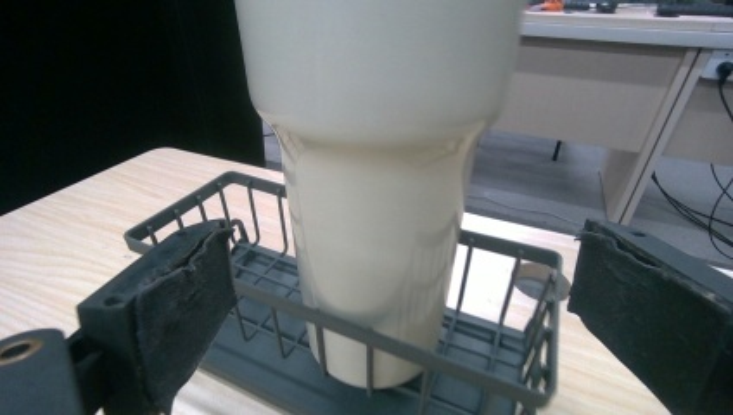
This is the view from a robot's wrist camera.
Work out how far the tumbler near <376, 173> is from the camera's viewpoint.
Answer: 12.3 centimetres
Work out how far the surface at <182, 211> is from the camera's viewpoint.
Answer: 25.1 centimetres
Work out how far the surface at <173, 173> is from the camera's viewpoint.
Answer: 50.7 centimetres
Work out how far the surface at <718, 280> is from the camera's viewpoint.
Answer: 6.5 centimetres
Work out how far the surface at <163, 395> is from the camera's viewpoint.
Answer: 6.5 centimetres
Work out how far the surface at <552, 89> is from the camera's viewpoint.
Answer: 134.8 centimetres
